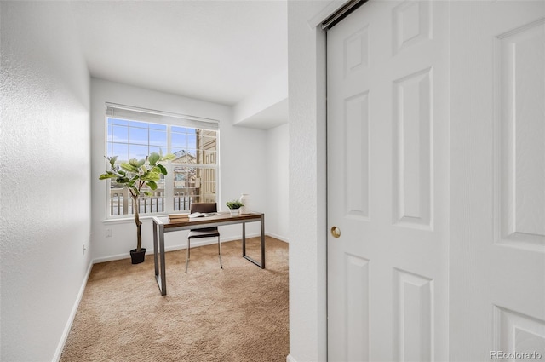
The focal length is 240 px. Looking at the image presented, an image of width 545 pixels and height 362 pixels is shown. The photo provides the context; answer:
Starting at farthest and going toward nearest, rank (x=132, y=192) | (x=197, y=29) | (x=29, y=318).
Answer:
(x=132, y=192) → (x=197, y=29) → (x=29, y=318)

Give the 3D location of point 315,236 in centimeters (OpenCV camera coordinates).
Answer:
(23, 30, 128)

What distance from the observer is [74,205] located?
214cm

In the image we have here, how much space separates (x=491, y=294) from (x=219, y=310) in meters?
1.98

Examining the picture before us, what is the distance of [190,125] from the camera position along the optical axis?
4.17 meters

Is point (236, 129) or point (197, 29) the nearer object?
point (197, 29)

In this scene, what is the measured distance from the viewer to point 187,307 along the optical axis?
217 centimetres

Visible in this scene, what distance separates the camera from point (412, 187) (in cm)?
93

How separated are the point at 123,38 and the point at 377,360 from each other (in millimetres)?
3359

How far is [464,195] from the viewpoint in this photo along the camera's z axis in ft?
2.52

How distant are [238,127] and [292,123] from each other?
346 centimetres

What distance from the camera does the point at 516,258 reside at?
0.67 m

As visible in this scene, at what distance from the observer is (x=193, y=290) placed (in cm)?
250

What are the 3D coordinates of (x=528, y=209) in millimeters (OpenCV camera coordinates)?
(720, 79, 668)

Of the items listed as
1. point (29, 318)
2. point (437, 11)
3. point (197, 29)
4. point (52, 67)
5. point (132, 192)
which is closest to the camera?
point (437, 11)

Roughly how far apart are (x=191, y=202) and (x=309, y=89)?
3.58m

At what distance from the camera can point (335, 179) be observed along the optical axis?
1242 millimetres

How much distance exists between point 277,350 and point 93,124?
12.0ft

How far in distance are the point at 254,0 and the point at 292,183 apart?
5.41 feet

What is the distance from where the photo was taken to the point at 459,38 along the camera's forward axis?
77 centimetres

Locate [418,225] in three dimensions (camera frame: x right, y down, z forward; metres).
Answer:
(0.57, 0.17, 0.92)

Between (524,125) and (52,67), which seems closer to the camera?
(524,125)

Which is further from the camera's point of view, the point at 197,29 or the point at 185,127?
the point at 185,127
